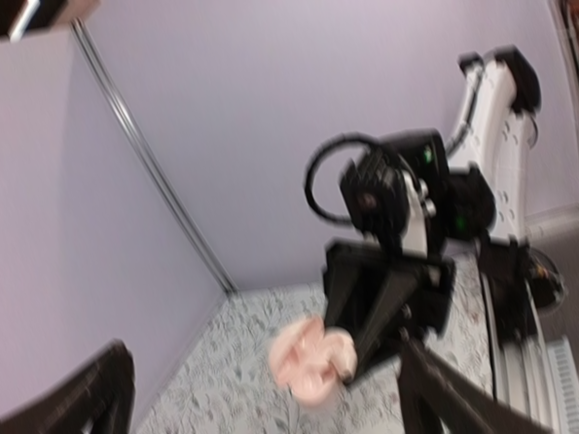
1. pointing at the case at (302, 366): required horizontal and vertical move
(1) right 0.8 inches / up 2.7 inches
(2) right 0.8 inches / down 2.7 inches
(2) right 0.8 inches / down 2.7 inches
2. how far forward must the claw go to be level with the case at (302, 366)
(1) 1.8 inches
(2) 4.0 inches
(1) 1.8 inches
